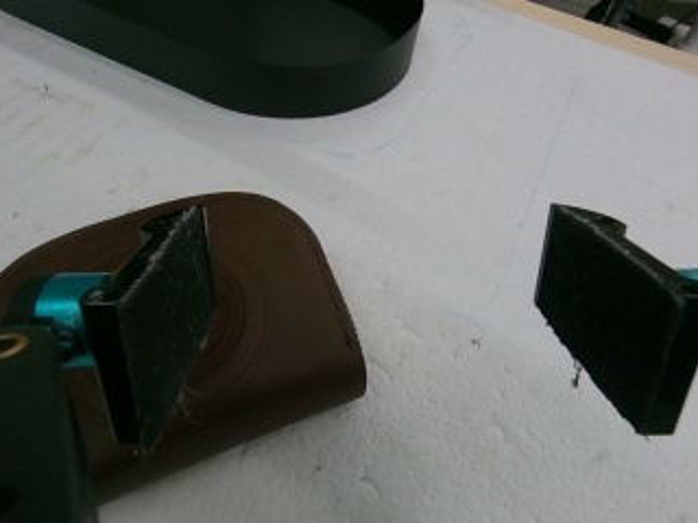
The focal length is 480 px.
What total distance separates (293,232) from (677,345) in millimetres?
116

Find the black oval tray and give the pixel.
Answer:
[236,55]

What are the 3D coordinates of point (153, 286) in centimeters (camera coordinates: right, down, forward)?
(-3.3, 0.4, 8.0)

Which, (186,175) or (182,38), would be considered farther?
(182,38)

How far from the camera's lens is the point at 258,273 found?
0.151 metres

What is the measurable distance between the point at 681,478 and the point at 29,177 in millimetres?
270

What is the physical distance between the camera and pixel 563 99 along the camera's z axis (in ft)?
0.906

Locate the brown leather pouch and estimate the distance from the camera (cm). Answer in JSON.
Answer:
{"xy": [247, 327], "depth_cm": 13.8}

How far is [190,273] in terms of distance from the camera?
0.318 feet

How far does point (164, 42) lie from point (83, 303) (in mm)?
199

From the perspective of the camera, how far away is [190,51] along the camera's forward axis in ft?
0.728

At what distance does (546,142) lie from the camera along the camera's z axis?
250 mm

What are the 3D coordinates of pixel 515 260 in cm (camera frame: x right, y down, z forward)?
(7.0, 0.0, 20.0)

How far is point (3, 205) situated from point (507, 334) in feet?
0.679

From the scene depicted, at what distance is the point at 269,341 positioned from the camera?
0.137m

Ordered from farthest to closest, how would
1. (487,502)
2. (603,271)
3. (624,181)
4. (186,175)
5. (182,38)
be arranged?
(182,38) → (624,181) → (186,175) → (487,502) → (603,271)

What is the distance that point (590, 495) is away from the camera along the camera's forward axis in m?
0.147

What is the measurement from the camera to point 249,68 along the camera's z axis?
0.720 feet

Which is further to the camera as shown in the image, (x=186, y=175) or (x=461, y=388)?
(x=186, y=175)
